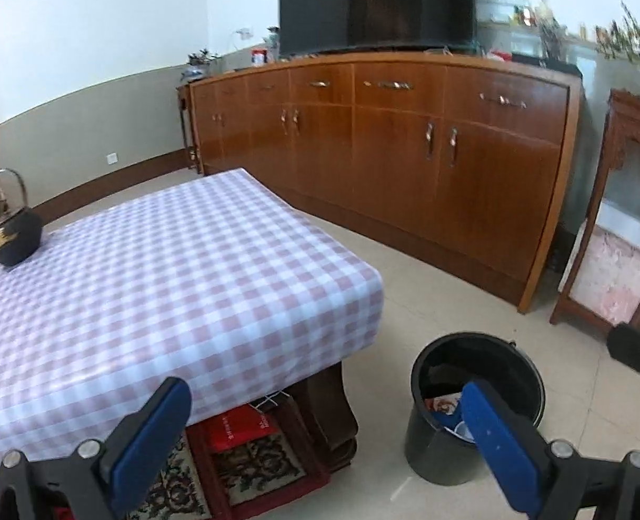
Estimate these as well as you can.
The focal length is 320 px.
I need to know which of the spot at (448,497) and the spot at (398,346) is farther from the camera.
the spot at (398,346)
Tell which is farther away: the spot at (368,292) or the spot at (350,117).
the spot at (350,117)
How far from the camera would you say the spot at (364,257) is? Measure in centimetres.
123.7 cm
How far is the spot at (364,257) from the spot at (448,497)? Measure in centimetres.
90.7 cm
